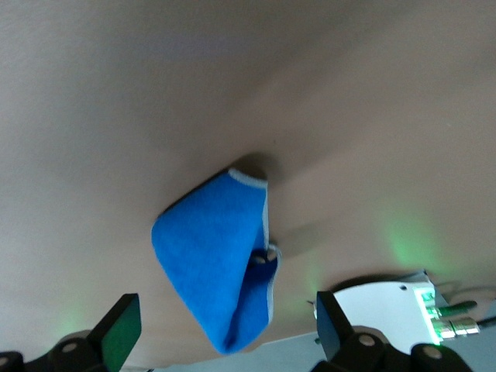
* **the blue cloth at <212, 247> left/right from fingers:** Left: 2.0 cm.
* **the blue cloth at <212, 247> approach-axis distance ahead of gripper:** 9.6 cm.
